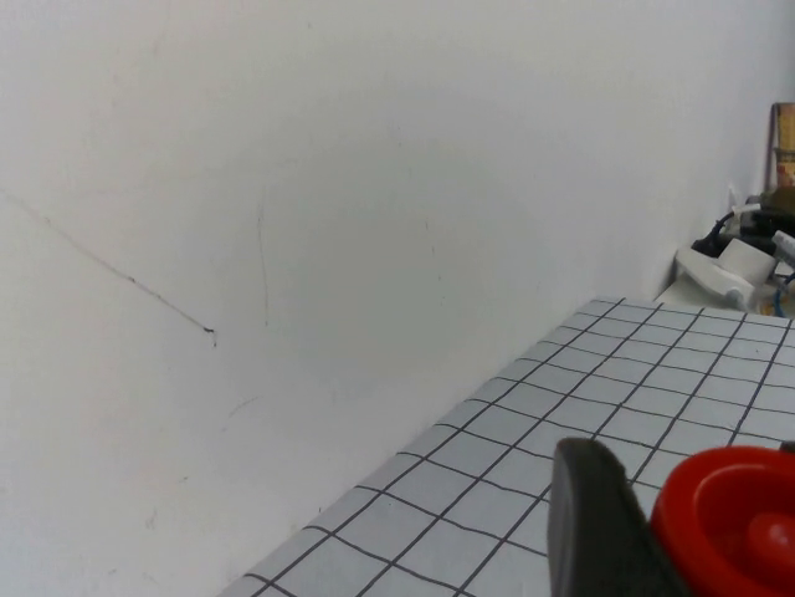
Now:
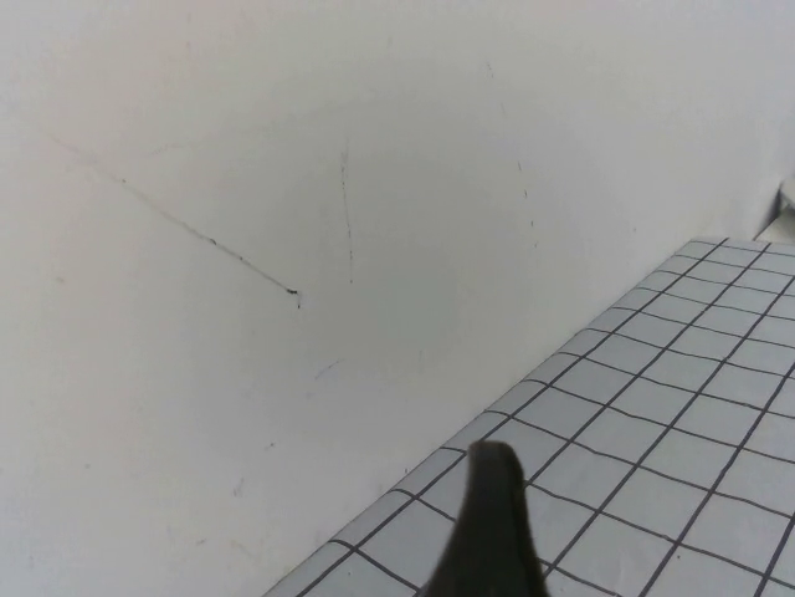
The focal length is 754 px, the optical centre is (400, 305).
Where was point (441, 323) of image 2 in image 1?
[355, 367]
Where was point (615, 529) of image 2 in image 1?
[519, 556]
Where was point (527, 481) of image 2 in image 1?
[438, 516]
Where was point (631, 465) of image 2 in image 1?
[534, 498]
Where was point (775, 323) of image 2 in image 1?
[667, 372]
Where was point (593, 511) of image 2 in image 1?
[498, 540]
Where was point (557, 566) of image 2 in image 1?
[463, 590]
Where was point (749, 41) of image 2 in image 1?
[637, 121]
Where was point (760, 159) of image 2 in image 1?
[655, 228]
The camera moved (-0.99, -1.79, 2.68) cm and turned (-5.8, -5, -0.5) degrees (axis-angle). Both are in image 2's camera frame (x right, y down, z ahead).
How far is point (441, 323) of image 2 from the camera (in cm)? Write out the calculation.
Same point in image 1: (355, 367)
Lens distortion: small
Corrected for the turn = (355, 367) rotated by (5.8, 5, 0.5) degrees = (421, 290)
Disparity in y = 290 - 323 = -33 px
Pixels from centre = 290 - 305 = -15 px
Depth = (focal length · move down - pixels from centre · move ahead) / disparity = (754 · (-1.79) - (-15) · 2.68) / (-33) = (-1349.66 - (-40.2)) / (-33) = -1309.46 / (-33) = 39.7 cm
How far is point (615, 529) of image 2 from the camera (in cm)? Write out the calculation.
Same point in image 1: (519, 556)
Lens distortion: small
Corrected for the turn = (519, 556) rotated by (5.8, 5, 0.5) degrees = (581, 479)
Disparity in y = 479 - 529 = -50 px
Pixels from centre = 479 - 305 = 174 px
Depth = (focal length · move down - pixels from centre · move ahead) / disparity = (754 · (-1.79) - 174 · 2.68) / (-50) = (-1349.66 - 466.32) / (-50) = -1815.98 / (-50) = 36.3 cm
